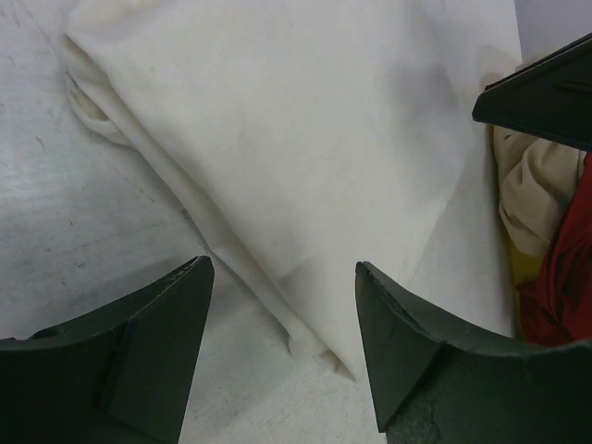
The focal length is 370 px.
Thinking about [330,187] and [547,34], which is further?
[547,34]

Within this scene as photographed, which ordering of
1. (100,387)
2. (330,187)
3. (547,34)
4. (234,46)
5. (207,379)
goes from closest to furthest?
(100,387), (234,46), (207,379), (330,187), (547,34)

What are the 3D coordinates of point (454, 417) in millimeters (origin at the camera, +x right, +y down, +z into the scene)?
(27, 32, 61)

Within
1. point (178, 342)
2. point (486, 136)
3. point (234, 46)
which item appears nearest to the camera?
point (178, 342)

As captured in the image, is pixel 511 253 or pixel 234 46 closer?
pixel 234 46

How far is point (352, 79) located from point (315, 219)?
0.10 meters

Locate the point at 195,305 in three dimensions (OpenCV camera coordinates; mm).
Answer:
(-35, 28, 128)

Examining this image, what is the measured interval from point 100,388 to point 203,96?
10.9cm

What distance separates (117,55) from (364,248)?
15.8cm

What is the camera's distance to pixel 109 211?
0.498 ft

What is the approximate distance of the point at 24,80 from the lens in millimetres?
134

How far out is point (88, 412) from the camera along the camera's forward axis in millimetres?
65

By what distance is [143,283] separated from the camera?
6.30 inches

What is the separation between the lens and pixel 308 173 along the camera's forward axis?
0.19m

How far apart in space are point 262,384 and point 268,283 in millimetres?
60

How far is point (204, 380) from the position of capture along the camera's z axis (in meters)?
0.18

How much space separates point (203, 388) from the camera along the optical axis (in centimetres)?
17.7

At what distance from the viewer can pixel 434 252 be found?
32.8 cm

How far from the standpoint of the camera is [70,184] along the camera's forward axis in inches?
5.62

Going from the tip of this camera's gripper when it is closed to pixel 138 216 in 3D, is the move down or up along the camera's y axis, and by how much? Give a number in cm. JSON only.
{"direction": "up", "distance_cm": 2.1}

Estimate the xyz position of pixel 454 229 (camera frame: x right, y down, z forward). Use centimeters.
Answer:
(15.8, 0.4, 35.6)

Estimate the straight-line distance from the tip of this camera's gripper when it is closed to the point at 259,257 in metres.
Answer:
0.02

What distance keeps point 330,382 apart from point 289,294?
92 mm

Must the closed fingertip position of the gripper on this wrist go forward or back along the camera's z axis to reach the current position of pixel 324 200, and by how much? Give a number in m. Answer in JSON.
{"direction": "forward", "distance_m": 0.045}

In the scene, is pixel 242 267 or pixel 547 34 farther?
pixel 547 34

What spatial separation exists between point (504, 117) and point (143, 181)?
0.18m

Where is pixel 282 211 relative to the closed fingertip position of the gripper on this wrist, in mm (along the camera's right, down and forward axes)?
(0, -24, 22)
